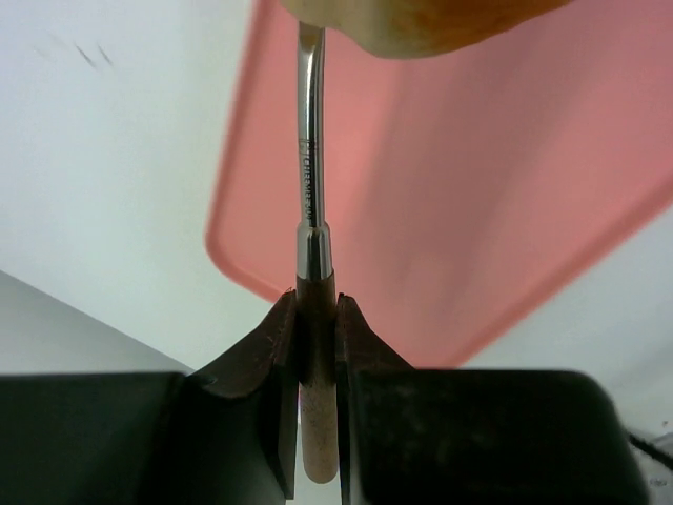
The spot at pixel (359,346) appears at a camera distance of 9.7 cm.
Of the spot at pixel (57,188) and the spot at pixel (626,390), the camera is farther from the spot at pixel (57,188).
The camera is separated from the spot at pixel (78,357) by 48.2 cm.
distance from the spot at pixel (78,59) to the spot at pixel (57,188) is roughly 14.9 cm
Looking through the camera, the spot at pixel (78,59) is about 27.4 cm away.
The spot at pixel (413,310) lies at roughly 30.6 cm from the camera.
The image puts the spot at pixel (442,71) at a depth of 19.8 cm.
